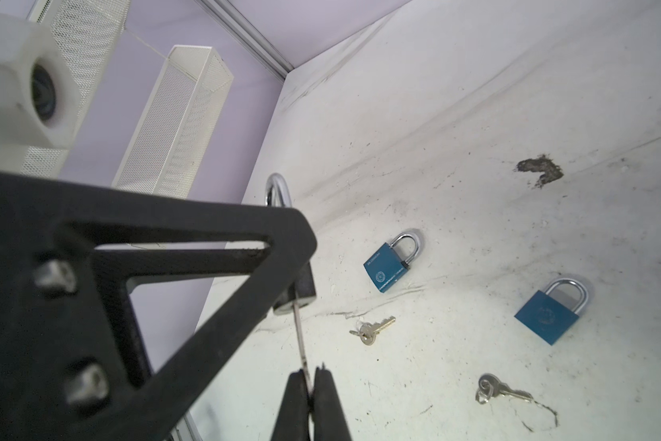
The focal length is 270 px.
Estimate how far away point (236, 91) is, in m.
0.63
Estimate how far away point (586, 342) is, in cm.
17.0
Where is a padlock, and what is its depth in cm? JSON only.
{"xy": [547, 317], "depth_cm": 17.9}
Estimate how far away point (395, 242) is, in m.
0.29
